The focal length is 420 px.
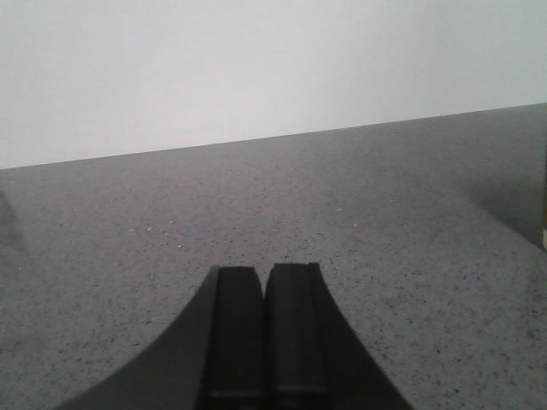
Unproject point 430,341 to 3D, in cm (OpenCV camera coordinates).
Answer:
(9.6, 9.0, 24.9)

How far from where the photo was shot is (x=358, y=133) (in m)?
0.635

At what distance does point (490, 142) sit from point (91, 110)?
0.551 meters

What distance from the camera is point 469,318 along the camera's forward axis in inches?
10.37

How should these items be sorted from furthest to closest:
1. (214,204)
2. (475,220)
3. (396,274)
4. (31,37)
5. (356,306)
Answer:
(31,37)
(214,204)
(475,220)
(396,274)
(356,306)

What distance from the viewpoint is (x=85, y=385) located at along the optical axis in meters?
0.242

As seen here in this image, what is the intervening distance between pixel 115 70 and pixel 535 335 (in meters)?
0.572

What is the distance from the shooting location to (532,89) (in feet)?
2.227

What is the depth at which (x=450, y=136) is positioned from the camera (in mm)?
586

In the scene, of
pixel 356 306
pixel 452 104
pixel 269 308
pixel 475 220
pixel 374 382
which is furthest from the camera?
pixel 452 104

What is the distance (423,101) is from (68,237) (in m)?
0.541

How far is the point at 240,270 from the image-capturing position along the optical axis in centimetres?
10.9

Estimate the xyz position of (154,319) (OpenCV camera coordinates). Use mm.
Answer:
(-75, 90, 289)

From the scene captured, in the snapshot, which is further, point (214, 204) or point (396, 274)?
point (214, 204)

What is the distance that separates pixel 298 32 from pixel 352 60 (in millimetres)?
92

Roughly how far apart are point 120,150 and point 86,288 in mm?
357

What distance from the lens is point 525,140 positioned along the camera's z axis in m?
0.541

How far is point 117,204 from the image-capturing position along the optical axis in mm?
476

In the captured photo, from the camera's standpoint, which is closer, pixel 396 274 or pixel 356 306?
pixel 356 306

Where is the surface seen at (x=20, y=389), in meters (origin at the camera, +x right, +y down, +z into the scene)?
(-0.138, 0.116, 0.242)

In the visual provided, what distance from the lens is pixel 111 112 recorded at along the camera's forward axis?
24.68 inches

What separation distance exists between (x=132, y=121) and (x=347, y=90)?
0.329 meters

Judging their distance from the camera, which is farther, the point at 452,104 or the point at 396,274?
the point at 452,104
